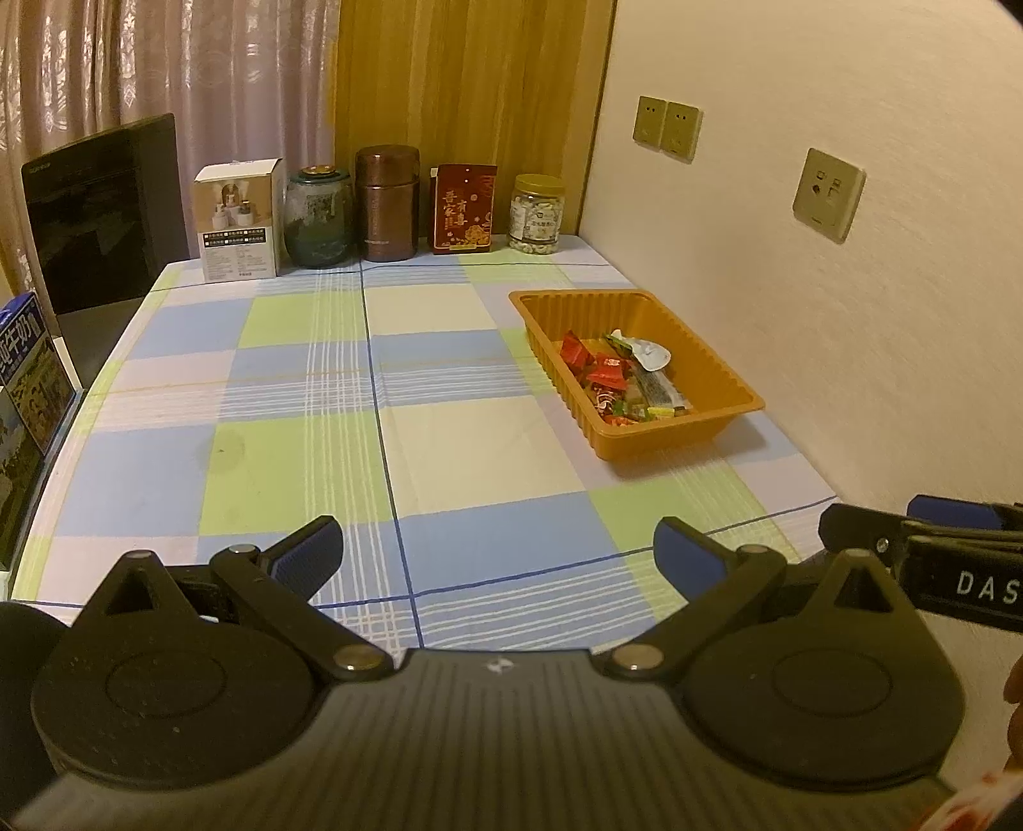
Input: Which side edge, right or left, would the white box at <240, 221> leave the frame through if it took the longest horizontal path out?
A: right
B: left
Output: A: right
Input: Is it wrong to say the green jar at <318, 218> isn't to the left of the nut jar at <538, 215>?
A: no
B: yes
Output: B: yes
